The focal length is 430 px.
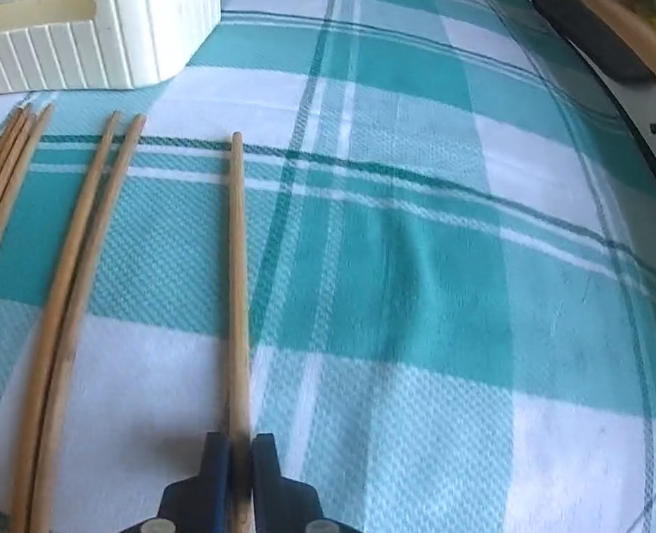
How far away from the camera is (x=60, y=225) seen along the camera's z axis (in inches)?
6.18

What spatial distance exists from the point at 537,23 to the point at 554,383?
47.8cm

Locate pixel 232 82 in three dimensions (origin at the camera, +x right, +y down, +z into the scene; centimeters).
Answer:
(-5.0, -10.7, 22.9)

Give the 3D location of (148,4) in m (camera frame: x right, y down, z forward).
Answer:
(-0.082, -0.140, 0.180)

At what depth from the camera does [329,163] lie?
197mm

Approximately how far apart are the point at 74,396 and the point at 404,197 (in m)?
0.156

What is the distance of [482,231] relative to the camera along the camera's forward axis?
189mm

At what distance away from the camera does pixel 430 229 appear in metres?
0.183

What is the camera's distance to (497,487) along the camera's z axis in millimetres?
125

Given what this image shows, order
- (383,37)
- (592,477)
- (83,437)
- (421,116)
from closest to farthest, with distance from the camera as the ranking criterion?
(83,437)
(592,477)
(421,116)
(383,37)

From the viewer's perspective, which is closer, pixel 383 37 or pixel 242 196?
pixel 242 196

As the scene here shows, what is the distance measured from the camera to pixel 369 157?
0.205 meters

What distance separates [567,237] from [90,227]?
227mm

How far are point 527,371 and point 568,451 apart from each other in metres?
0.036

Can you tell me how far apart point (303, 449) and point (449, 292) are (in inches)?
3.27

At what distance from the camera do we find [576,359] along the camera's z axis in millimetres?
160

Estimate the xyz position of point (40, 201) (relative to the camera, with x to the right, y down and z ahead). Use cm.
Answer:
(-12.7, -3.4, 16.3)

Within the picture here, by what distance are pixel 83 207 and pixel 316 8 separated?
0.863 ft

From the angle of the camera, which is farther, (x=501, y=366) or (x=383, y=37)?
(x=383, y=37)

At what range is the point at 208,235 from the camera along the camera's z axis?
0.164m

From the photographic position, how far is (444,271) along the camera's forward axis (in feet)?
0.563

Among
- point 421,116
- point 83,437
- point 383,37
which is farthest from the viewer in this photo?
point 383,37

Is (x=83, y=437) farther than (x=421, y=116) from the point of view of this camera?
No
